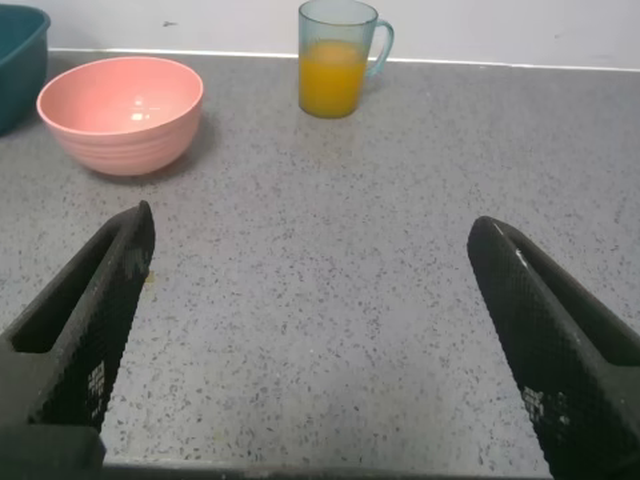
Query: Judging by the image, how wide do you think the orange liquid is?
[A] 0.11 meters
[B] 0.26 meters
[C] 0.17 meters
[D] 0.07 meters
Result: [D] 0.07 meters
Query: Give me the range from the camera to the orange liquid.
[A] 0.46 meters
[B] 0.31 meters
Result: [A] 0.46 meters
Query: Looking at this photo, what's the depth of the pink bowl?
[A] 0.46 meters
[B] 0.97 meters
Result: [A] 0.46 meters
